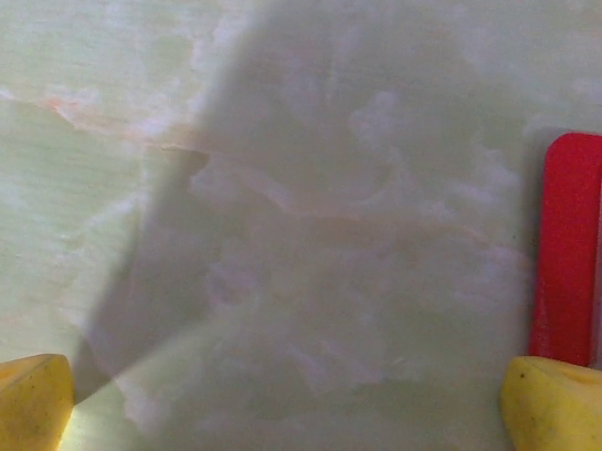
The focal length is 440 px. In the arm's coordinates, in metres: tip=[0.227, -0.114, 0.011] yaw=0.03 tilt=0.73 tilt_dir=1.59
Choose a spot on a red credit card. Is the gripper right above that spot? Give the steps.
Red credit card: pixel (578, 157)
Going straight down, the gripper lands at: (287, 350)
Error right in the picture ≈ 0.063 m
Error up in the picture ≈ 0.042 m
Picture right, in the arm's axes = (cos(yaw), sin(yaw)) = (cos(0.03), sin(0.03)) = (1.000, 0.030)
Picture up, in the arm's axes = (-sin(yaw), cos(yaw)) = (-0.030, 1.000)
Move = error right × picture right + error up × picture up = 0.063 × (1.000, 0.030) + 0.042 × (-0.030, 1.000) = (0.062, 0.044) m
Goal = tip + move = (0.227, -0.114) + (0.062, 0.044) = (0.289, -0.070) m
Length of the move = √(0.062² + 0.044²) = 0.076 m
Lined up (within 0.02 m)? 0.076 ≥ 0.02, so no
